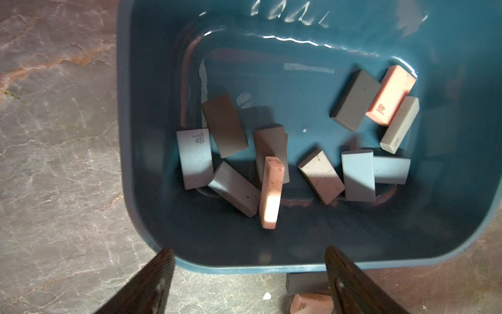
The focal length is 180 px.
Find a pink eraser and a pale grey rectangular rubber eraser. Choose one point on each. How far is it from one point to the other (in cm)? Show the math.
Pink eraser: at (309, 303), depth ≈ 19.1 cm
Pale grey rectangular rubber eraser: at (194, 144), depth ≈ 13.9 cm
Offset in the image plane ≈ 19.2 cm
Depth offset = 19.1 - 13.9 = 5.2 cm
Total distance = sqrt(offset in the image plane^2 + depth offset^2) = sqrt(19.2^2 + 5.2^2) = 19.9 cm
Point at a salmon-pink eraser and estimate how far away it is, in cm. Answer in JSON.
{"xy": [398, 82], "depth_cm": 15.6}
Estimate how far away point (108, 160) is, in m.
0.146
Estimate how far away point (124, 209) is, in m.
0.155
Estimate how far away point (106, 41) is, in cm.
13.1
